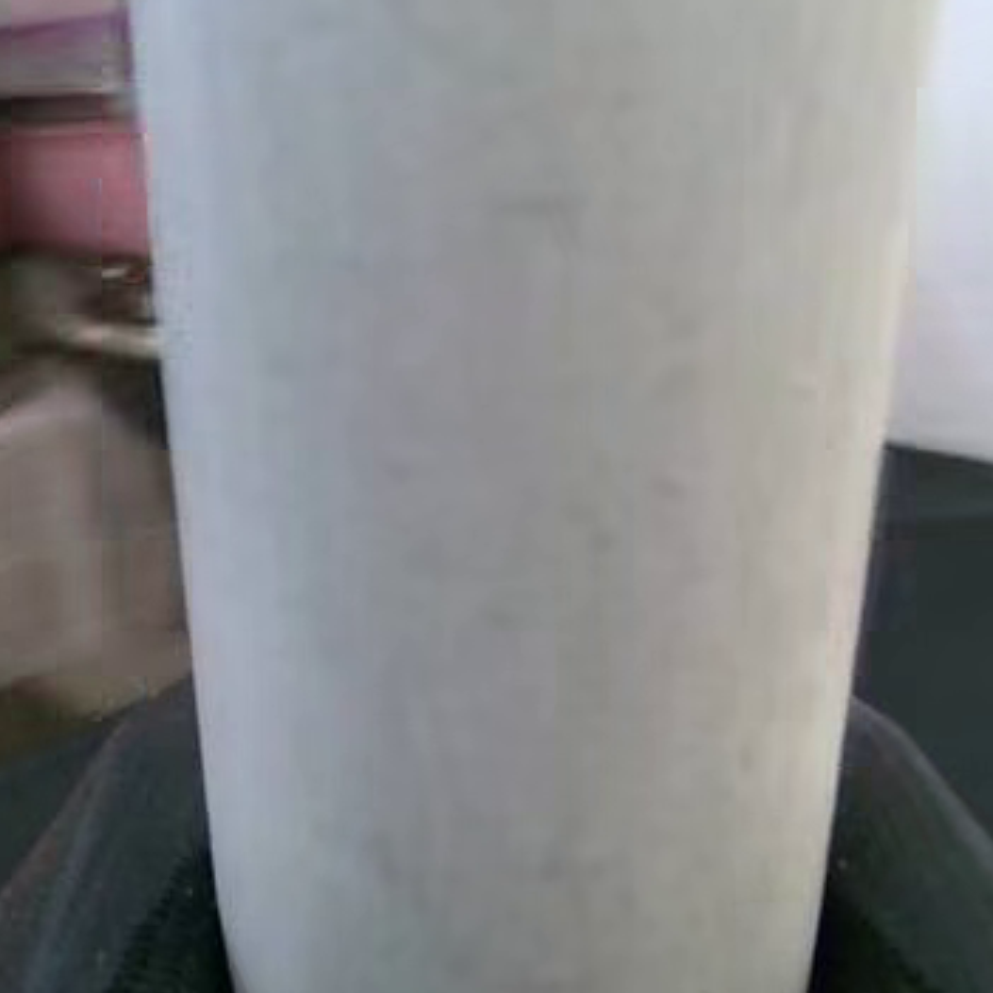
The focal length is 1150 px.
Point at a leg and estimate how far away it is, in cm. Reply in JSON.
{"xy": [530, 558], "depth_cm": 5.1}
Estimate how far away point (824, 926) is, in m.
0.063
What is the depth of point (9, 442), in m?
0.781
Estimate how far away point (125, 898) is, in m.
0.062
